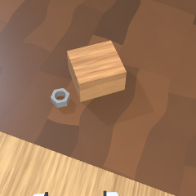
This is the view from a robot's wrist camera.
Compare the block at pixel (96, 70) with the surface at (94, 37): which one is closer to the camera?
the block at pixel (96, 70)
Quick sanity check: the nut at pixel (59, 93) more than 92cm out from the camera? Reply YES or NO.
NO
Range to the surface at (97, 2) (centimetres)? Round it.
around 50cm
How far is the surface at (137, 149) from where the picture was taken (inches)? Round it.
around 15in
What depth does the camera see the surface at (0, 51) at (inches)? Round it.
around 18in
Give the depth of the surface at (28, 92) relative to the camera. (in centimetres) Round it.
around 41cm
